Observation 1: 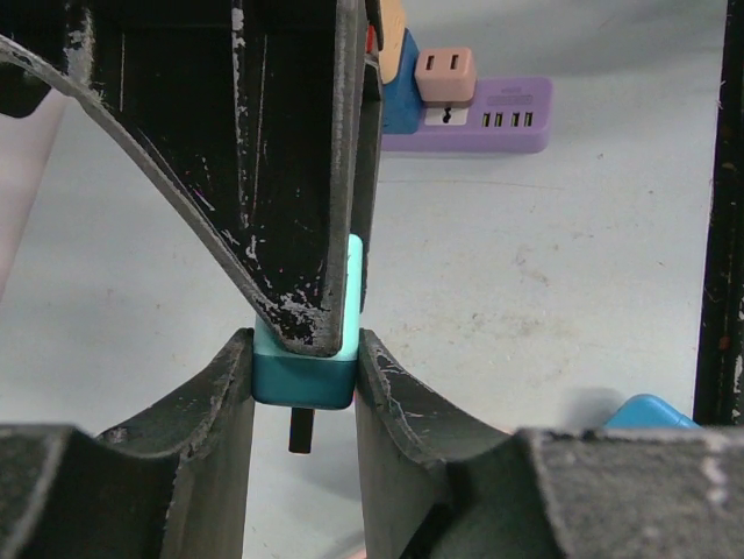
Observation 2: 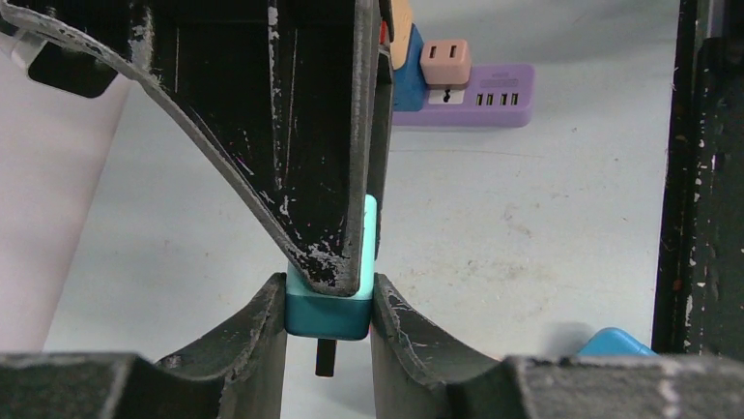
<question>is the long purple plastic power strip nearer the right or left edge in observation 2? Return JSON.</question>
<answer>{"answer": "right"}</answer>
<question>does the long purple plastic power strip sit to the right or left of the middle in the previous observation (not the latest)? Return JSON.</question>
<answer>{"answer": "right"}</answer>
